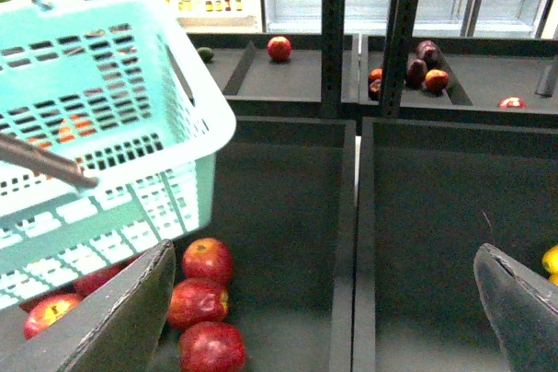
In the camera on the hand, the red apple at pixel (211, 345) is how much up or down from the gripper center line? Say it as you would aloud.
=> Down thirty-four centimetres.
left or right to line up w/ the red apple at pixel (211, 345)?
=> Left.
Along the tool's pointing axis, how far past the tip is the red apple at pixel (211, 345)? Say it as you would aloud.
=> Twenty centimetres.
